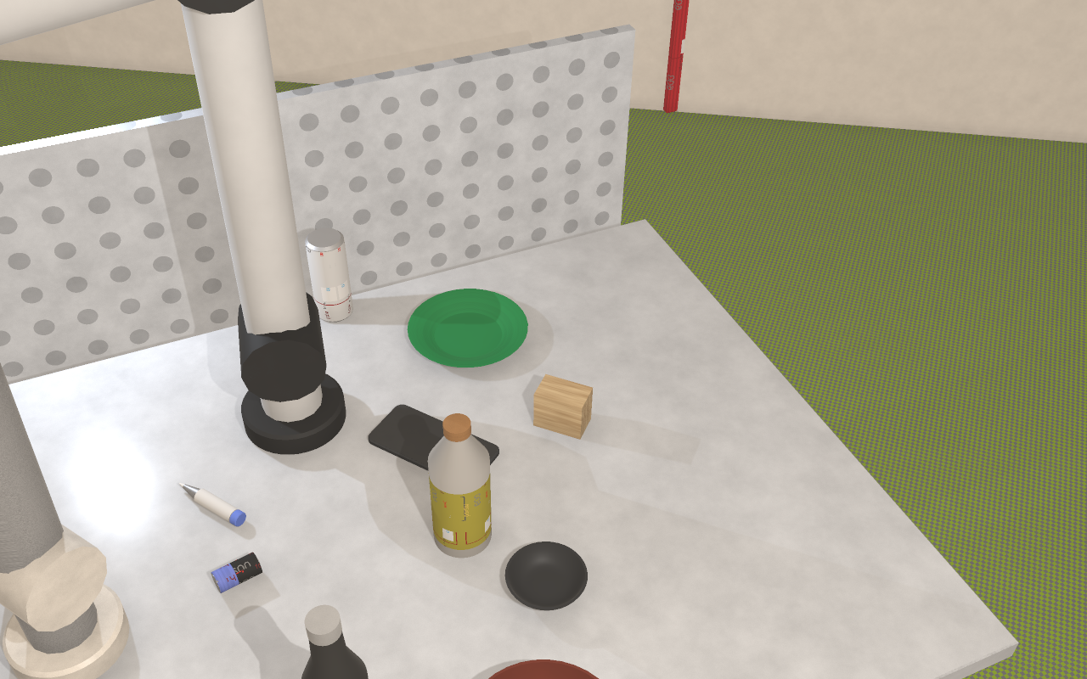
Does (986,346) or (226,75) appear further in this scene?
(986,346)

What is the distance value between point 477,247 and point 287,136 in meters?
0.390

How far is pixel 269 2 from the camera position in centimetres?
374.1

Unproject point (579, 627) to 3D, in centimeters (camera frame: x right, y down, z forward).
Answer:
(4.0, 31.6, 121.2)

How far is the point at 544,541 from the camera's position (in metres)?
1.270

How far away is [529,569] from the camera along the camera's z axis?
126.2cm

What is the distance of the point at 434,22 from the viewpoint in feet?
12.183

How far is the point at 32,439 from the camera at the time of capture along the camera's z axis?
1.407 meters

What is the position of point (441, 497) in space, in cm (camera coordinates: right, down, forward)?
(-11.3, 17.4, 121.7)

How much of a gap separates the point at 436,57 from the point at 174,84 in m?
0.944

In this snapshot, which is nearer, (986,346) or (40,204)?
(40,204)

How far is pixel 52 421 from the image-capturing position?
1431 mm

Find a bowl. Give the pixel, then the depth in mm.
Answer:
(546, 575), 1258 mm

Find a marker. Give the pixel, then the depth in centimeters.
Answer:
(216, 505), 130.9 centimeters

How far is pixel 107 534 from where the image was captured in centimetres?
129.7

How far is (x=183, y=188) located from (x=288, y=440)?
0.404 m

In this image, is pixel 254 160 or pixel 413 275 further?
pixel 413 275

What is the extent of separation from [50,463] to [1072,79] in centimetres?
334.4

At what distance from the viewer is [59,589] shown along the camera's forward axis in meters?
1.067
